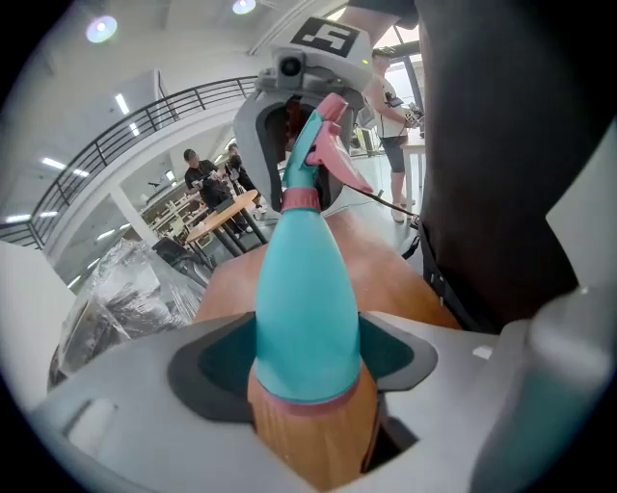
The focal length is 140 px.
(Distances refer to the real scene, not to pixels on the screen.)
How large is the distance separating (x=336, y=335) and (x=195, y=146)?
448.1cm

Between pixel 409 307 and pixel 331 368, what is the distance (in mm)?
198

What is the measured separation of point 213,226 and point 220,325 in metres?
1.334

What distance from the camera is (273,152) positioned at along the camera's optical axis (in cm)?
9.3

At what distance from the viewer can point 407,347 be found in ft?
0.177

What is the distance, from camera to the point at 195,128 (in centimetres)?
209.8

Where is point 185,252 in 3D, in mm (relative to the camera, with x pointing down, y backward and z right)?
(100, -1124, -1137)

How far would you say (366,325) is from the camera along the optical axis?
0.091 metres

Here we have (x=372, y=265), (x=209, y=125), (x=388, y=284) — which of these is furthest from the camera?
(x=209, y=125)

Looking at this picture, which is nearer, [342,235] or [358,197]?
[342,235]

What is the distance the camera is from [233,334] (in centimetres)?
7.1

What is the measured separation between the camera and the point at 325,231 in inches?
4.10

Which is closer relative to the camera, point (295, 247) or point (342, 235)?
point (295, 247)

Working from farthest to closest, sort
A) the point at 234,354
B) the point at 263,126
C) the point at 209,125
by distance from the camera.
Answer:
the point at 209,125, the point at 263,126, the point at 234,354

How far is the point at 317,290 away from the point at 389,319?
5.5cm

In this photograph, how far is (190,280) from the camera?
0.736m

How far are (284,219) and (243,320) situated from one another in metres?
0.078

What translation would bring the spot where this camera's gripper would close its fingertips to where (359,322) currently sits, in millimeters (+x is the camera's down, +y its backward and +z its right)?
(7, 12, 31)

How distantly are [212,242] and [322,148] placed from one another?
11.709ft

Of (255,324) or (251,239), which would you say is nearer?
(255,324)

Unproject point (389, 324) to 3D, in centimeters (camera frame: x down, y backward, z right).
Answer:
(5.2, -7.8, 5.2)

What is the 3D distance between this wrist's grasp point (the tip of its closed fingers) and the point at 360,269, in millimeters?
217

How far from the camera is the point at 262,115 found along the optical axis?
3.49 inches

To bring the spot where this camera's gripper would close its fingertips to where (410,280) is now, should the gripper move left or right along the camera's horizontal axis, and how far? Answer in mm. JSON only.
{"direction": "right", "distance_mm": 182}

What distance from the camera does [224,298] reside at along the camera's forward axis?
0.386 meters

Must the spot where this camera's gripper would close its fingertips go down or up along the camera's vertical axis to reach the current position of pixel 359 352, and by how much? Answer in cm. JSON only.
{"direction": "down", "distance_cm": 3.1}

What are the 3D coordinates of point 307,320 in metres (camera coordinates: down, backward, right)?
(0.047, -0.082, 0.000)
